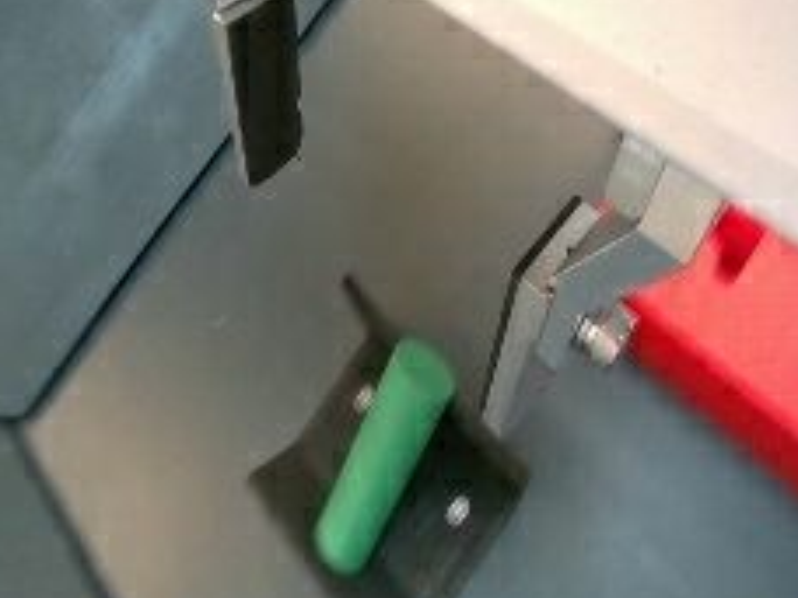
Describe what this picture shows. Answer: A green cylinder rests on a dark, angled holder with two screws, near metal gripper parts, a red object and a pale edge, above a grey surface.
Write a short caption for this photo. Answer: A green rod on a dark holder beside metal gripper parts.
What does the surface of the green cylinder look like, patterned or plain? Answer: It is a plain, solid green with no visible pattern.
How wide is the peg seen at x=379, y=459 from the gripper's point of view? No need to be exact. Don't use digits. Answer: three centimetres
